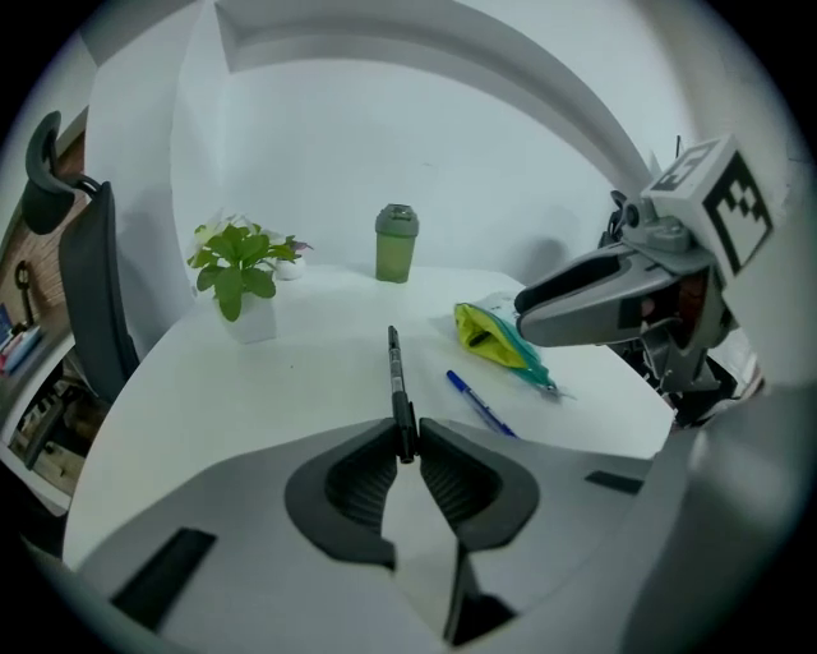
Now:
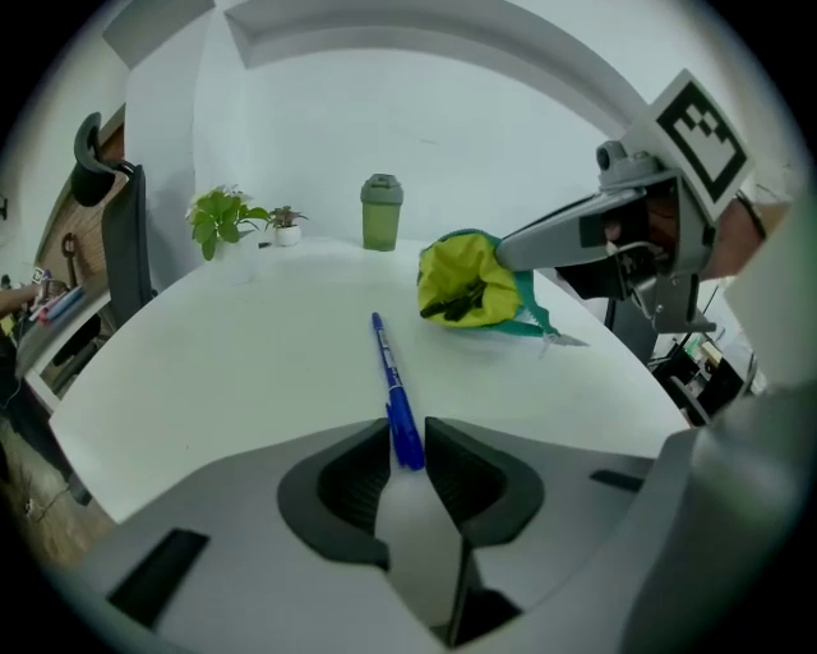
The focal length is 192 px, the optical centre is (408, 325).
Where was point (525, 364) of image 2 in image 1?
[564, 389]
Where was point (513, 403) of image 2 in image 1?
[570, 422]
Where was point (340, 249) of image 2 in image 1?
[351, 282]
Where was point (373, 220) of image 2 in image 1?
[388, 251]
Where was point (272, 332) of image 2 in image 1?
[357, 407]
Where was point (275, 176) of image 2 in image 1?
[262, 197]
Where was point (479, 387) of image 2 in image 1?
[548, 416]
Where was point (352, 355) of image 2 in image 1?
[455, 415]
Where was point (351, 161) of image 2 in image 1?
[348, 183]
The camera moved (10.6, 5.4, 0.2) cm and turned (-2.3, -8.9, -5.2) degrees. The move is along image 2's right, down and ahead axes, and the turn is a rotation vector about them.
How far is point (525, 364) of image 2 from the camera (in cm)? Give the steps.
Same point in image 1: (564, 389)
Lens distortion: too large to triangulate
Estimated depth ~ 16.7 cm
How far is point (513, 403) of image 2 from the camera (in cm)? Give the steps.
Same point in image 1: (570, 422)
Lens distortion: too large to triangulate
Estimated depth ~ 13.2 cm
